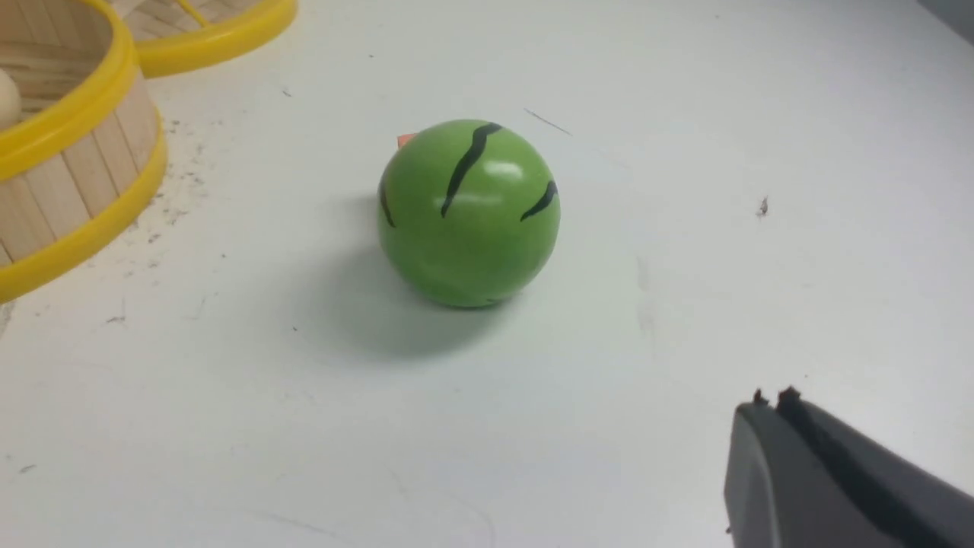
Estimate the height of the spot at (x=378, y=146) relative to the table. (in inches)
Relative to the table, the height of the spot at (x=378, y=146) is 0.0 inches.

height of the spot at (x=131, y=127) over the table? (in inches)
Measured up from the table, the spot at (x=131, y=127) is at 1.5 inches.

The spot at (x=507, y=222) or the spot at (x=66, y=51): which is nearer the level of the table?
Of the spot at (x=507, y=222) and the spot at (x=66, y=51), the spot at (x=66, y=51) is lower.

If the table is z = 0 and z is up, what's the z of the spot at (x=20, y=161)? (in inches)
Measured up from the table, the spot at (x=20, y=161) is at 2.2 inches.

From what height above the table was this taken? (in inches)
The lens's height over the table is 8.2 inches.

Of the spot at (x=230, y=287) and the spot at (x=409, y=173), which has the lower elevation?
Of the spot at (x=230, y=287) and the spot at (x=409, y=173), the spot at (x=230, y=287) is lower.

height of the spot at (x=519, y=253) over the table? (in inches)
Measured up from the table, the spot at (x=519, y=253) is at 1.7 inches.

